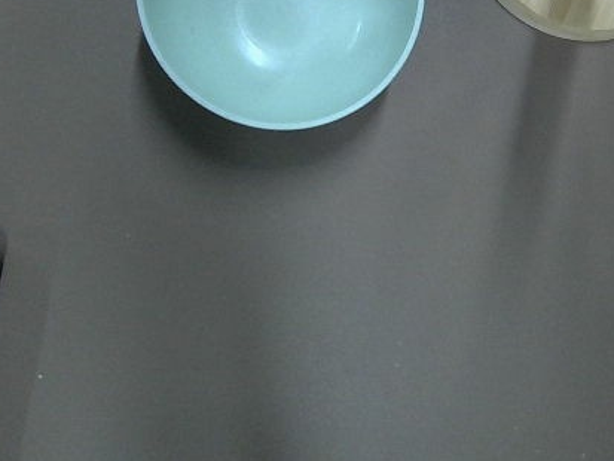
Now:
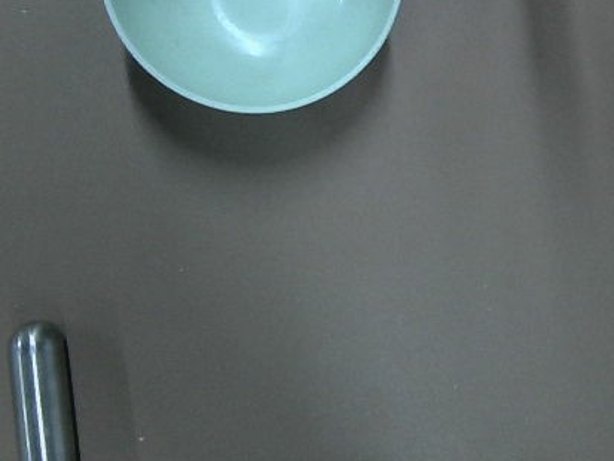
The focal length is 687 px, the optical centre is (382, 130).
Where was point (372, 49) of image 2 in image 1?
[364, 98]
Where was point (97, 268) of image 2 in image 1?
[52, 209]
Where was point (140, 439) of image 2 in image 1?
[39, 377]
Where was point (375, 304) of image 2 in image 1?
[293, 325]
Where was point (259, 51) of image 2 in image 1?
[264, 62]
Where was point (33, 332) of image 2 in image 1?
out of view
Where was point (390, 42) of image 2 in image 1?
[386, 94]
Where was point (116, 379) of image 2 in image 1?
[35, 316]
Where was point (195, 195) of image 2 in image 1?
[163, 172]
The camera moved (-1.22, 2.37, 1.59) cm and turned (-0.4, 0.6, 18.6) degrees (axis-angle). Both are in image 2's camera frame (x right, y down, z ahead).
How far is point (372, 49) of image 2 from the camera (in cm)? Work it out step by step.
Match in image 1: (364, 98)
Lens distortion: small
Without the rotation = (364, 98) rotated by (0.4, -0.6, -18.6) degrees = (347, 102)
Parallax in y = 102 − 49 = 53 px
Pixels from centre = 102 − 130 = -28 px
Depth = (focal length × move down − pixels from centre × move ahead) / parallax = (687 × 2.37 − (-28) × 1.59) / 53 = (1628.19 − (-44.52)) / 53 = 1672.71 / 53 = 31.6 cm
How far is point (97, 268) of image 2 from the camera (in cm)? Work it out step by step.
Match in image 1: (52, 209)
Lens distortion: small
Without the rotation = (52, 209) rotated by (0.4, -0.6, -18.6) degrees = (86, 307)
Parallax in y = 307 − 268 = 39 px
Pixels from centre = 307 − 130 = 177 px
Depth = (focal length × move down − pixels from centre × move ahead) / parallax = (687 × 2.37 − 177 × 1.59) / 39 = (1628.19 − 281.43) / 39 = 1346.76 / 39 = 34.5 cm
